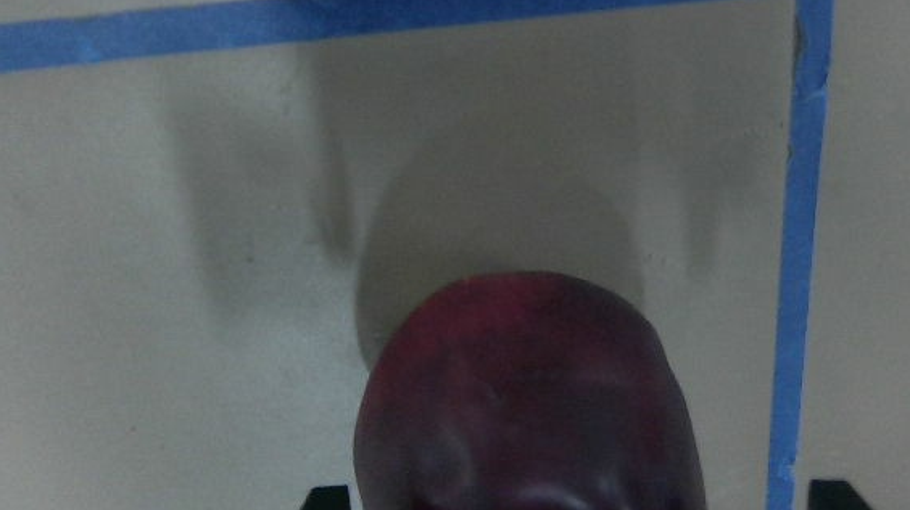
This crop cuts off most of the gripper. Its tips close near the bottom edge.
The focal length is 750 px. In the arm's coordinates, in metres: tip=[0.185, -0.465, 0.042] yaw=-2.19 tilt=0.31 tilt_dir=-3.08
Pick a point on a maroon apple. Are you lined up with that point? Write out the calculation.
Maroon apple: pixel (529, 470)
Going straight down, the gripper lands at: (574, 498)
Error right in the picture ≈ -0.013 m
Error up in the picture ≈ 0.022 m
Picture right, in the arm's axes = (cos(yaw), sin(yaw)) = (cos(-2.19), sin(-2.19)) = (-0.580, -0.814)
Picture up, in the arm's axes = (-sin(yaw), cos(yaw)) = (0.814, -0.580)
Move = error right × picture right + error up × picture up = -0.013 × (-0.580, -0.814) + 0.022 × (0.814, -0.580) = (0.025, -0.002) m
Goal = tip + move = (0.185, -0.465) + (0.025, -0.002) = (0.210, -0.467) m
Length of the move = √(0.025² + (-0.002)²) = 0.025 m
Lined up (within 0.02 m)? 0.025 ≥ 0.02, so no
